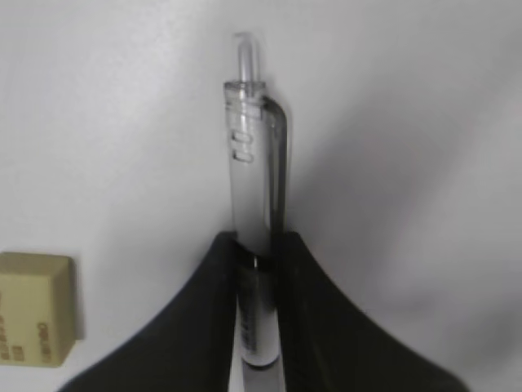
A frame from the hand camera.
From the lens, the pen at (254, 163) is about 0.106 m away.
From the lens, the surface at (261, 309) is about 0.119 m away.
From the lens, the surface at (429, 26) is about 0.097 m away.
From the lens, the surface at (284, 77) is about 0.102 m away.
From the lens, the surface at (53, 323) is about 0.117 m away.
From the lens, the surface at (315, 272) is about 0.094 m away.
